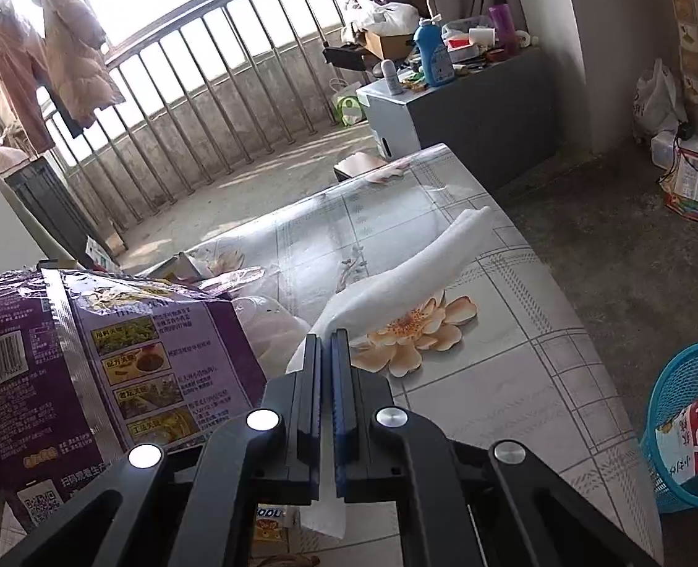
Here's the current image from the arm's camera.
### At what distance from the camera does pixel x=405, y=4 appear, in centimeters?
123 cm

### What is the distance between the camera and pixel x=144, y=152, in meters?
2.13 m

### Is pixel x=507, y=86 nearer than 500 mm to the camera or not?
no

